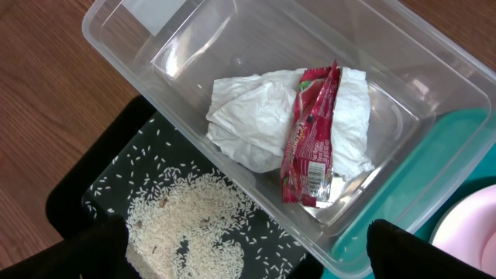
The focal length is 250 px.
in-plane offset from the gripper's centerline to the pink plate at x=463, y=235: right 221 millimetres, down 129 millimetres
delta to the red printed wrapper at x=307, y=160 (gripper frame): right 56 millimetres, down 50 millimetres, forward 137 millimetres
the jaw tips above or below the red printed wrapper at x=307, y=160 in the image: below
